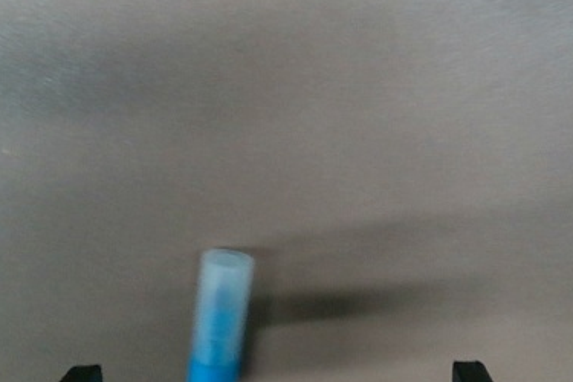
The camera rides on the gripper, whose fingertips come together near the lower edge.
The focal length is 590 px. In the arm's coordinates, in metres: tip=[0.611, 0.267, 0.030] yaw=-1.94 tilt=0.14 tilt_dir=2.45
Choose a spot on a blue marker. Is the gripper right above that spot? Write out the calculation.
Blue marker: pixel (225, 271)
Going straight down, the gripper lands at: (289, 312)
Offset right in the picture ≈ -0.019 m
Offset up in the picture ≈ 0.017 m
Picture right, in the arm's axes = (cos(yaw), sin(yaw)) = (cos(-1.94), sin(-1.94)) = (-0.361, -0.933)
Picture up, in the arm's axes = (-sin(yaw), cos(yaw)) = (0.933, -0.361)
Move = offset right * picture right + offset up * picture up = -0.019 * (-0.361, -0.933) + 0.017 * (0.933, -0.361) = (0.023, 0.012) m
New position = tip + move = (0.611, 0.267) + (0.023, 0.012) = (0.634, 0.279) m
Distance to move = sqrt(0.023^2 + 0.012^2) = 0.026 m
Lined up (within 0.02 m)? 0.026 >= 0.02, so no
